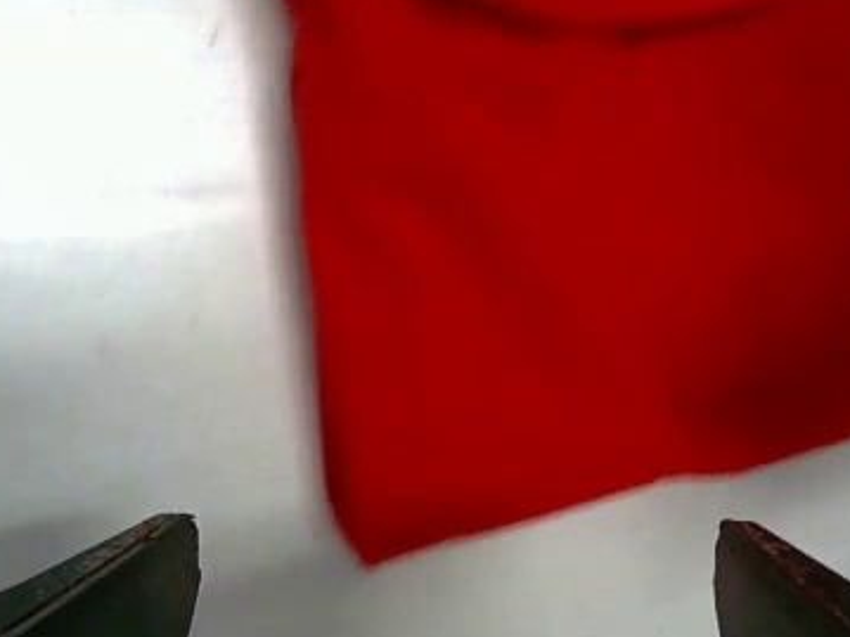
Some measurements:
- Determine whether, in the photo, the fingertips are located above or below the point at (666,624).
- above
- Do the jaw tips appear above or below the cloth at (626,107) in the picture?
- below
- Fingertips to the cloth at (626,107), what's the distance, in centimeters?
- roughly 13.6 cm
